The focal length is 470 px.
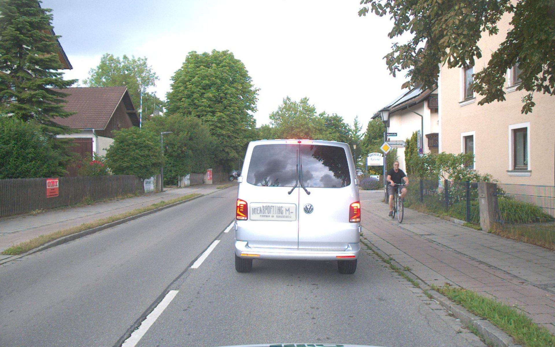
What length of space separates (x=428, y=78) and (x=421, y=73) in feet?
0.98

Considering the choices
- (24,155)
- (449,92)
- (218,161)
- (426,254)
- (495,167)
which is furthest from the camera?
(218,161)

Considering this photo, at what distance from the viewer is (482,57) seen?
6.28 metres

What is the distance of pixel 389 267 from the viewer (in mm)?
7696

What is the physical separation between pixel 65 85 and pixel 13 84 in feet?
6.37

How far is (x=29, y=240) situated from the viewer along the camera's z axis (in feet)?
31.9

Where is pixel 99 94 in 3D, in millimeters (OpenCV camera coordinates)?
(-17244, -6849, 44054)

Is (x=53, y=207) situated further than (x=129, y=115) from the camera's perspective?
No

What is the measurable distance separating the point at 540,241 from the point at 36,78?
1782cm

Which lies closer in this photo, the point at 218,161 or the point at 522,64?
the point at 522,64

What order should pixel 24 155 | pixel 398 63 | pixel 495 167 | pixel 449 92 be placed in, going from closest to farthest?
pixel 398 63 < pixel 24 155 < pixel 495 167 < pixel 449 92

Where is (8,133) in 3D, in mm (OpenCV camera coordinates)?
(-8718, -1128, 14860)

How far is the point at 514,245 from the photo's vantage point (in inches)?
355

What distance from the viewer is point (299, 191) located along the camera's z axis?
6.38m

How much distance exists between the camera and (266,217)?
6.37m

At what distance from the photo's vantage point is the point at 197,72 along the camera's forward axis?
2039 inches

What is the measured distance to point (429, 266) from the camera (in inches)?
296

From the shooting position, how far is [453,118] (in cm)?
2095

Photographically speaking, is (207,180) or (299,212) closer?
(299,212)

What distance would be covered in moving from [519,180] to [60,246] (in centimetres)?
1422

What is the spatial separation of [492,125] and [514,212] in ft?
19.7

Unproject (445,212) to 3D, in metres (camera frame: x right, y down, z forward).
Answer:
(5.03, 1.22, 14.39)

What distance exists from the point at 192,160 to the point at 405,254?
3368cm
